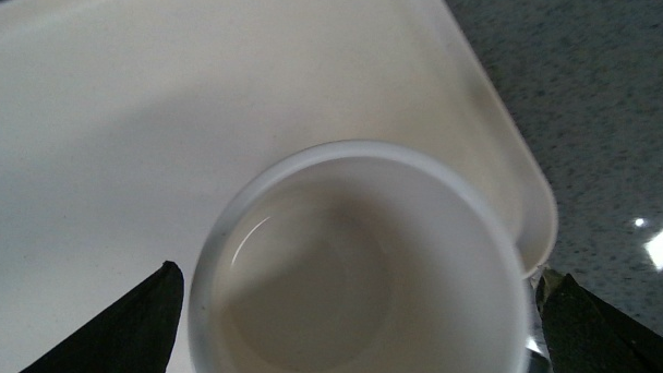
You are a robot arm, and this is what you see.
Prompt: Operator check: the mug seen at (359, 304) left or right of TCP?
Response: Confirmed: right.

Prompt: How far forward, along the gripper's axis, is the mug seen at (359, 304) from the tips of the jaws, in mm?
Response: Something like 64 mm.

